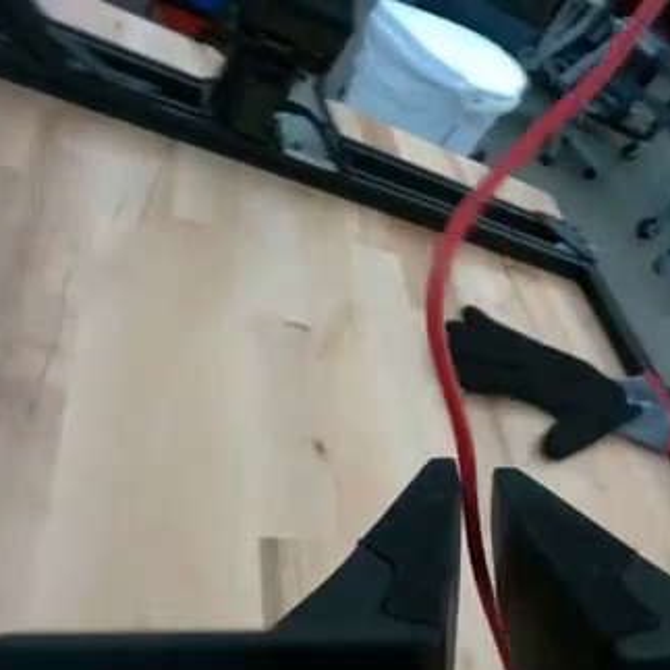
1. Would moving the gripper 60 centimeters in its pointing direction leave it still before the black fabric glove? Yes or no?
No
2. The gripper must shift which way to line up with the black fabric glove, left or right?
Right
